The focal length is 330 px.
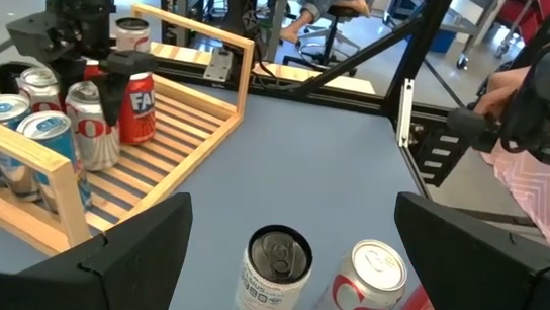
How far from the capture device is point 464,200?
1.84 m

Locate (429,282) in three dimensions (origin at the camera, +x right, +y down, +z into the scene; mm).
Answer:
(42, 35, 91)

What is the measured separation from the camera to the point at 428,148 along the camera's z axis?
2.815 feet

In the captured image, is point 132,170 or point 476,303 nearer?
point 476,303

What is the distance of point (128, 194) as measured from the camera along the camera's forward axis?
459mm

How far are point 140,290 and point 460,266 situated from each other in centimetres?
7.4

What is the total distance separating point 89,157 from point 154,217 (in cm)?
43.2

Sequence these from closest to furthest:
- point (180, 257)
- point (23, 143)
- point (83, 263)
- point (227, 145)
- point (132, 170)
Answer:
point (83, 263) < point (180, 257) < point (23, 143) < point (132, 170) < point (227, 145)

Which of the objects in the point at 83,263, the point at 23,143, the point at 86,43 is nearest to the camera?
the point at 83,263

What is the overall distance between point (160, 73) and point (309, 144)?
0.38 m

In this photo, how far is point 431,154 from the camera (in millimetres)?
871

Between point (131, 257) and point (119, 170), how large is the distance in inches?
18.67

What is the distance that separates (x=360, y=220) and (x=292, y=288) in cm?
30.7

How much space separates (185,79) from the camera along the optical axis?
0.74 meters

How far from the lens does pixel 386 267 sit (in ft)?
1.08

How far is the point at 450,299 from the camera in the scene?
0.08 m

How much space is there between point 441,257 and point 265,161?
525 mm

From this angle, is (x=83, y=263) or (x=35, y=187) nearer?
(x=83, y=263)

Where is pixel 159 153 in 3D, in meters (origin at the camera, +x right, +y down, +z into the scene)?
(-0.195, -0.003, 0.543)

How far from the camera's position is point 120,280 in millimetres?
63

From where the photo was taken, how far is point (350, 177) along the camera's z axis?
620 mm

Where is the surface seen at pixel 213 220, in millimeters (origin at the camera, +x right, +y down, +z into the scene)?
(-90, 95, 477)

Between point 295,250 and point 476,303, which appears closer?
point 476,303
